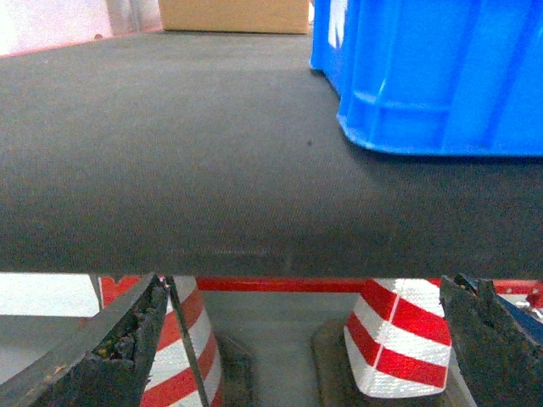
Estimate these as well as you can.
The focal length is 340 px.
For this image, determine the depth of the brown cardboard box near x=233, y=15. about 89.6 cm
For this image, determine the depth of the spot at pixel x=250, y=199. about 19.6 cm
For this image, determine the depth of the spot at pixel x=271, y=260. about 19.1 cm
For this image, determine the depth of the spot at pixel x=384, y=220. about 18.7 cm
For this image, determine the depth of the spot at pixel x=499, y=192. about 19.6 cm
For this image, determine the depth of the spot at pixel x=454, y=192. about 19.5 cm
